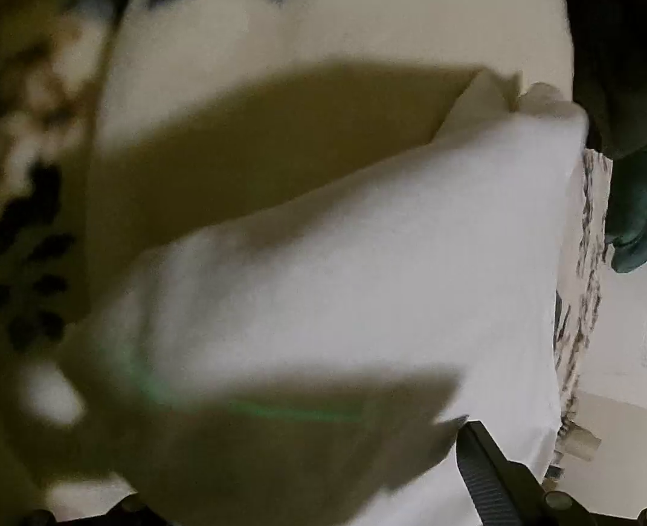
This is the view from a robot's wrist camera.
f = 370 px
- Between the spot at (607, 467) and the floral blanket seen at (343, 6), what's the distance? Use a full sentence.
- The segment joining the spot at (607, 467) and the floral blanket seen at (343, 6) has a length of 83.7in.
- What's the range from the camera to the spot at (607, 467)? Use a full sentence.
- The depth at the spot at (607, 467) is 49.5in.
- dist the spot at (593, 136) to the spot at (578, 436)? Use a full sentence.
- Taking depth into account, the spot at (593, 136) and the spot at (578, 436) are 67.6in apart.
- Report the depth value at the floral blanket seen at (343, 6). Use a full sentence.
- The depth at the floral blanket seen at (343, 6) is 3.3in.
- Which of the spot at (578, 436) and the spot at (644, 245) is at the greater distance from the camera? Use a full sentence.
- Of the spot at (578, 436) and the spot at (644, 245), the one with the larger depth is the spot at (578, 436).
